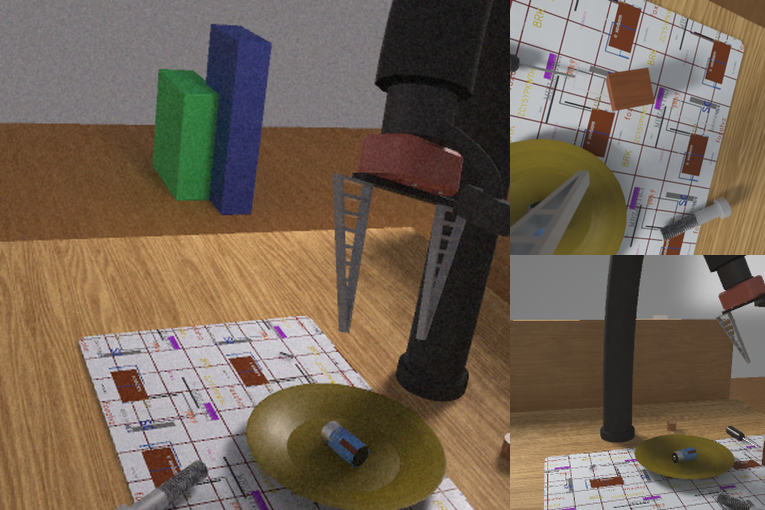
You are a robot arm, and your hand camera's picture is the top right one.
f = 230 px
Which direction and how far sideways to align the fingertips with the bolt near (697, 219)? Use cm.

Right 3.4 centimeters.

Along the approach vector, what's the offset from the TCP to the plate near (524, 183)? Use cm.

15.4 centimeters.

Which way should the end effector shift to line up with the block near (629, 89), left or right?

Left.

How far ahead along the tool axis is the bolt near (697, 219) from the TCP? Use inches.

7.2 inches.

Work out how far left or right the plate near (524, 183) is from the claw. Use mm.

Left 192 millimeters.

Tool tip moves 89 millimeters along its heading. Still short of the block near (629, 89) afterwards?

Yes.

